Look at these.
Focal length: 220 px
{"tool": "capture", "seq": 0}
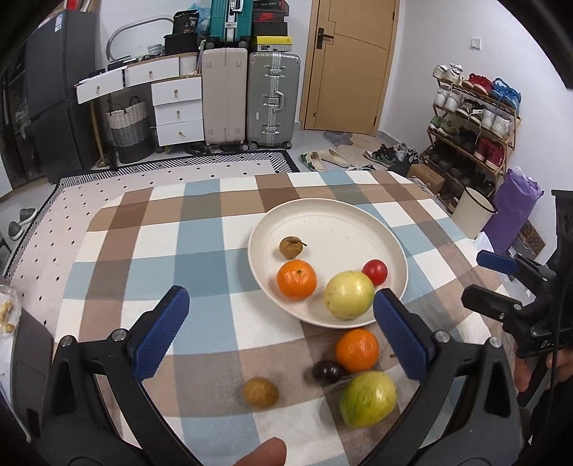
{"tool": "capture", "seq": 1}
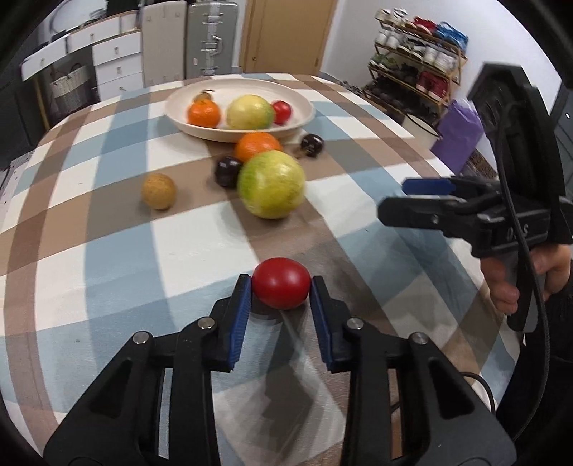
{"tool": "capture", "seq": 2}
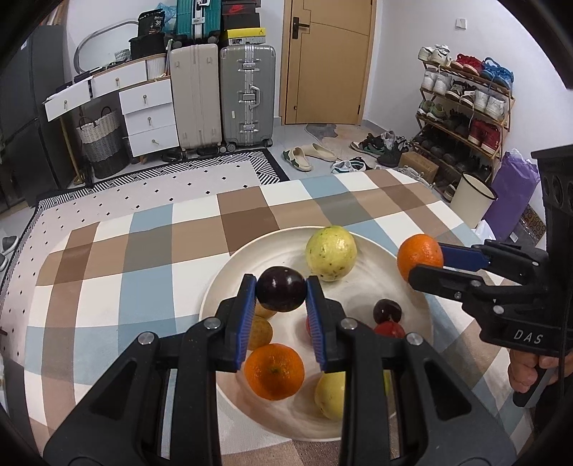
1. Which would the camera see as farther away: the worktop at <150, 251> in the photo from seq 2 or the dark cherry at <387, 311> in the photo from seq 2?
The worktop.
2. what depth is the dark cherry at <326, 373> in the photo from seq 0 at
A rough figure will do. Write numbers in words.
Eighteen centimetres.
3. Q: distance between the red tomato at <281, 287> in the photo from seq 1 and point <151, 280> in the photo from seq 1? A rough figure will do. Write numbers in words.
Eleven centimetres.
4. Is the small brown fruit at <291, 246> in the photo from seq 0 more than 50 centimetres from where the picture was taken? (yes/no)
No.
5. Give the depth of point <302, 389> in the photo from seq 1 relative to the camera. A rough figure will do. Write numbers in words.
Twelve centimetres.
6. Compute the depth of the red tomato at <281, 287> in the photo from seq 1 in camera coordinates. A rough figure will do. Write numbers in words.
Eleven centimetres.
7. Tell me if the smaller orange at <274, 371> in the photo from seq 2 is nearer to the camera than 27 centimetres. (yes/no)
Yes.
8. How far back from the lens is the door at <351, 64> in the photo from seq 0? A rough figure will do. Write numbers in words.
One hundred ninety-six centimetres.
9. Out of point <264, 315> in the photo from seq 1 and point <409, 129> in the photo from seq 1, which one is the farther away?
Point <409, 129> in the photo from seq 1.
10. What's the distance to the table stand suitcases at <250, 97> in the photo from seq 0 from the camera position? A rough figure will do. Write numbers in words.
One hundred fifty-three centimetres.
